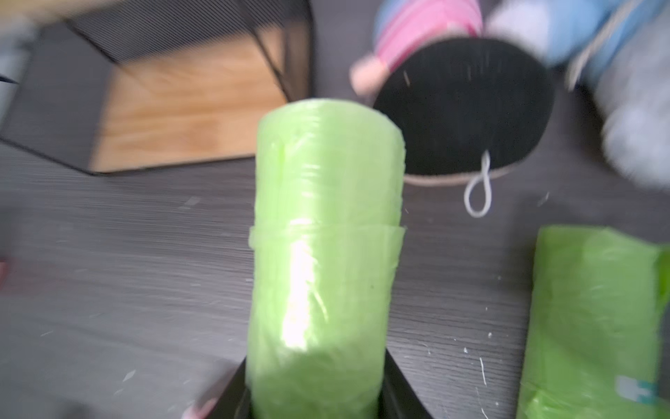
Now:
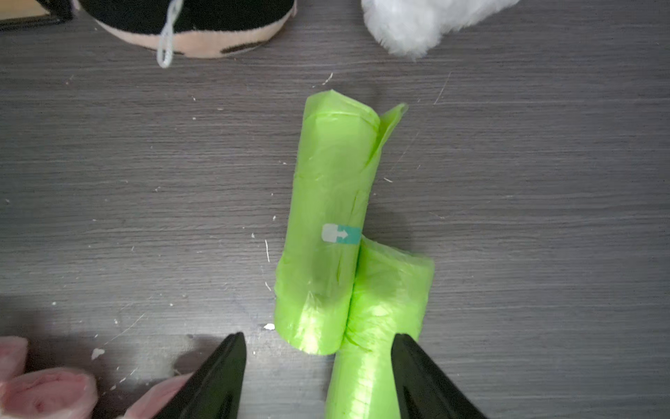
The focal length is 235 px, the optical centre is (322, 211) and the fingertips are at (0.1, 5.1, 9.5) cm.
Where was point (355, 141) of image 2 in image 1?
[642, 285]
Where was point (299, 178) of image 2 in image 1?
[559, 310]
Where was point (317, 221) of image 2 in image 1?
[604, 369]
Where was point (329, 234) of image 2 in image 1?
[626, 390]
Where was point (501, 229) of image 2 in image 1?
out of view
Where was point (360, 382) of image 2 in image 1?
out of view
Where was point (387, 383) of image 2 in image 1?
out of view
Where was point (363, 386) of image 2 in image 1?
out of view
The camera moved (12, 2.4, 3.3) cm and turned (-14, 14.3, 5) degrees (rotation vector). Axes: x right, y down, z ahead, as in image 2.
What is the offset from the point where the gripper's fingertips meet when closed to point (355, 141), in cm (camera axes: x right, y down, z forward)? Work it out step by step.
Match in image 1: (642, 285)
Lens distortion: small
Without the rotation = (642, 285) rotated by (14, -14.3, -5) degrees = (511, 197)
Parallax in x = 511 - 355 = 156 px
Pixels from centre = 511 - 322 = 189 px
Depth = (focal length * move right - pixels from centre * move ahead) / parallax = (235 * 12 - 189 * 3.3) / 156 = (2820 - 623.7) / 156 = 2196.3 / 156 = 14.1 cm
Right of the camera ≈ 2.0 cm
Down from the camera ≈ -3.9 cm
Offset = (right, down, depth) - fingertips = (2.0, -3.9, 14.1) - (0.1, 5.1, 9.5) = (1.9, -9.0, 4.6) cm
Between the fingers? no
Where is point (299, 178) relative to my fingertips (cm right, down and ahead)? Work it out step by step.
Match in image 1: (559, 310)
Lens distortion: small
Without the rotation = (559, 310) rotated by (14, -14.3, -5) degrees = (458, 222)
Parallax in x = 458 - 299 = 159 px
Pixels from centre = 458 - 322 = 136 px
Depth = (focal length * move right - pixels from centre * move ahead) / parallax = (235 * 12 - 136 * 3.3) / 159 = (2820 - 448.8) / 159 = 2371.2 / 159 = 14.9 cm
Right of the camera ≈ -1.4 cm
Down from the camera ≈ -1.9 cm
Offset = (right, down, depth) - fingertips = (-1.4, -1.9, 14.9) - (0.1, 5.1, 9.5) = (-1.5, -7.0, 5.4) cm
Between the fingers? no
